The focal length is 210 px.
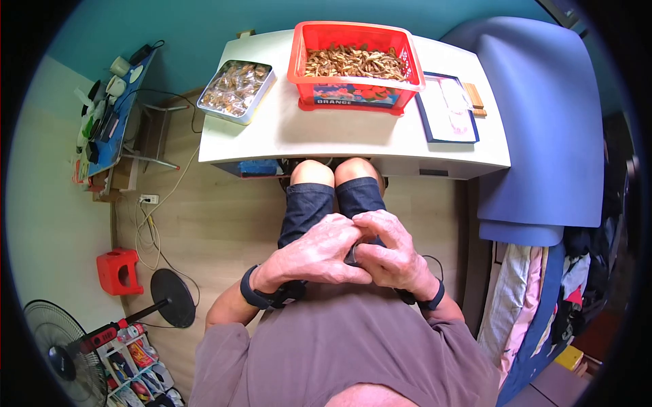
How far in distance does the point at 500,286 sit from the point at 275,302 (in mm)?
738

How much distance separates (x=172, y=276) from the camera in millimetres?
913

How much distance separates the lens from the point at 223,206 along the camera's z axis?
93.5 centimetres

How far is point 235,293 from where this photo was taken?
0.27 metres

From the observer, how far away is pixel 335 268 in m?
0.26

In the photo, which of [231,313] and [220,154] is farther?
[220,154]

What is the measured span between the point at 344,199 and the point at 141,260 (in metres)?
1.36

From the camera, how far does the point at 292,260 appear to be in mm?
253

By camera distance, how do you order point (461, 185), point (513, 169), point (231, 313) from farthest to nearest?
1. point (461, 185)
2. point (513, 169)
3. point (231, 313)

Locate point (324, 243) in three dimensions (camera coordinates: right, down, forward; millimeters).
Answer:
(2, 46, 264)

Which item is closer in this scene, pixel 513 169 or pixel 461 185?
pixel 513 169

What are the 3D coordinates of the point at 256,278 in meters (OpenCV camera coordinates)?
(-0.090, 0.097, 0.263)

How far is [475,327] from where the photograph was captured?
0.59 meters

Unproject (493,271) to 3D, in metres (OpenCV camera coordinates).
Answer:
(0.651, 0.245, 0.564)

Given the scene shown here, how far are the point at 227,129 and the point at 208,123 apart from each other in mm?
80

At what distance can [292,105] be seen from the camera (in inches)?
19.85

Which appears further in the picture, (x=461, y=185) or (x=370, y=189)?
(x=461, y=185)

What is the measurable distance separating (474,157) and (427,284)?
1.395 feet

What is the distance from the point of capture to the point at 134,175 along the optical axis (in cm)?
96.0

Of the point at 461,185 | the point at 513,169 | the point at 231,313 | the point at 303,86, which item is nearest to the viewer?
the point at 231,313

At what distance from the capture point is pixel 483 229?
2.036 ft

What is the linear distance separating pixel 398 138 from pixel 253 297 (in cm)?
48.3

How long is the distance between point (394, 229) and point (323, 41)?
52.2cm
